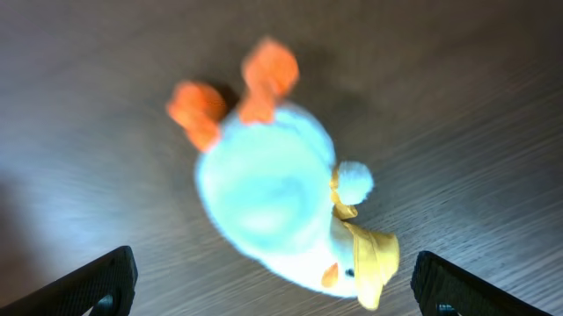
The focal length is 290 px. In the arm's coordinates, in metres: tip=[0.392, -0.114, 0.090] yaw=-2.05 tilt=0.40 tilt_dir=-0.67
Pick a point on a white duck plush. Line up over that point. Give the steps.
White duck plush: at (278, 192)
Spot straight below the gripper: (271, 225)
Offset right in the image ≈ 0.002 m
Offset up in the image ≈ 0.017 m
Image right, in the arm's axes = (cos(yaw), sin(yaw)) = (cos(-2.05), sin(-2.05)) = (-0.461, -0.887)
Image up, in the arm's axes = (-sin(yaw), cos(yaw)) = (0.887, -0.461)
Move = offset right × image right + offset up × image up = 0.002 × (-0.461, -0.887) + 0.017 × (0.887, -0.461) = (0.014, -0.010) m
Target = tip + move = (0.392, -0.114) + (0.014, -0.010) = (0.406, -0.124) m
Distance to move = √(0.014² + (-0.010)²) = 0.017 m
Lined up before moving (within 0.02 m)? 0.017 < 0.02, so yes
